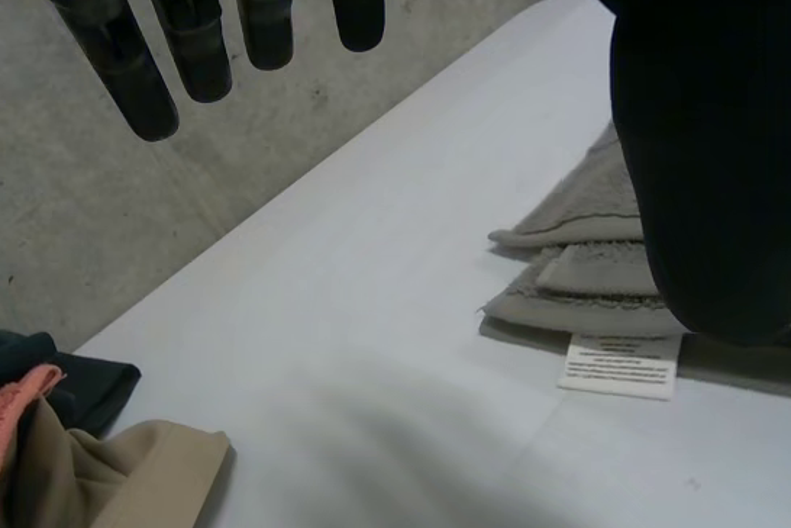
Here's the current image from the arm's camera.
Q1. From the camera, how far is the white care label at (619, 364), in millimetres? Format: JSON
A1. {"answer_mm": 231}

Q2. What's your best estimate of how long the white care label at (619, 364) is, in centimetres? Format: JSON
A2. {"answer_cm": 4.4}

